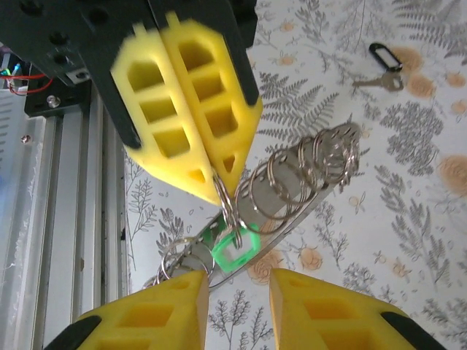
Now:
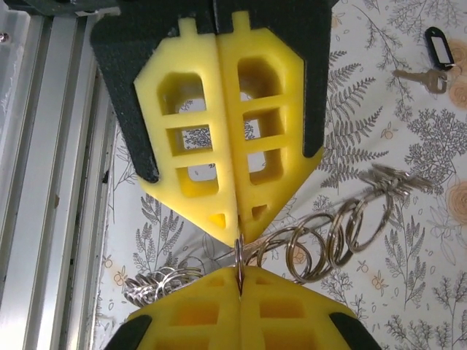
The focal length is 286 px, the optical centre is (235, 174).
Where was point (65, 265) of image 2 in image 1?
hidden
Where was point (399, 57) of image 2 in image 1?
[354, 72]
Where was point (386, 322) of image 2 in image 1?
[422, 309]
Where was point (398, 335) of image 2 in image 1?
[440, 319]
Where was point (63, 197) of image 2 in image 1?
[87, 258]
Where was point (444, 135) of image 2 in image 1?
[416, 123]
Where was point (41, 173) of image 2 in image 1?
[65, 240]
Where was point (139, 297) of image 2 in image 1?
hidden
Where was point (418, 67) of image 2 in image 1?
[373, 75]
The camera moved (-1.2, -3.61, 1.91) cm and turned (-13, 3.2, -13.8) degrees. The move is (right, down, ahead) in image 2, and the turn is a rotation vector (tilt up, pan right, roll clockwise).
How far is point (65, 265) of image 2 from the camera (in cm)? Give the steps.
In image 1: hidden, so can't triangulate
Depth by eye ≈ 21.7 cm
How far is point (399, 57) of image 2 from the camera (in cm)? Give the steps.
In image 1: (354, 72)
Lens distortion: small
With the camera's turn undone = (354, 72) rotated by (13, -3.2, 13.8) degrees = (377, 29)
Shift in y = 29 - 57 = -28 px
Pixels from centre = 29 - 174 = -145 px
Depth = (focal length · move down - pixels from centre · move ahead) / shift = (286 · (-3.61) - (-145) · 1.91) / (-28) = (-1032.46 - (-276.95)) / (-28) = -755.51 / (-28) = 27.0 cm
